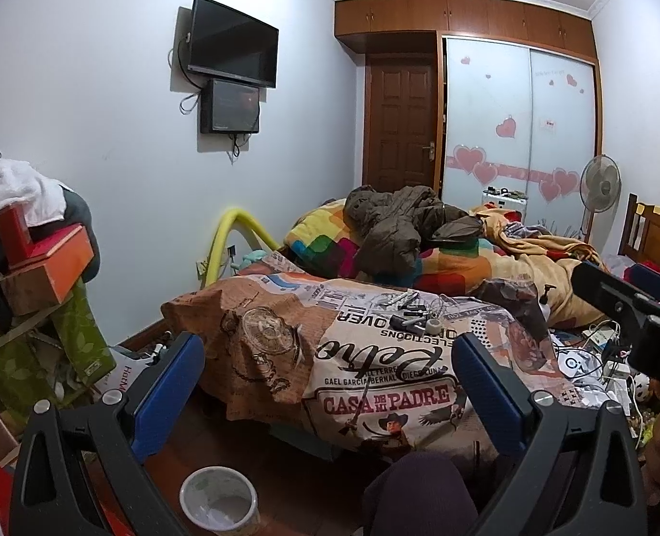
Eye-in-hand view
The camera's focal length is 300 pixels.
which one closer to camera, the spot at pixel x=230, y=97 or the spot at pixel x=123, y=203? spot at pixel x=123, y=203
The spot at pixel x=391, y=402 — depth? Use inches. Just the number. 21.0
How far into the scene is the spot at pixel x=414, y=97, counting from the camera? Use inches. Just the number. 106.0
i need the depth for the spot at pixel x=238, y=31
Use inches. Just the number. 45.4
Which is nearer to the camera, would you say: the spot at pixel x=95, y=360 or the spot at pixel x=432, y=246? spot at pixel x=95, y=360
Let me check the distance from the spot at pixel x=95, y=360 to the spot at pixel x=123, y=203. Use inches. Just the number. 28.2
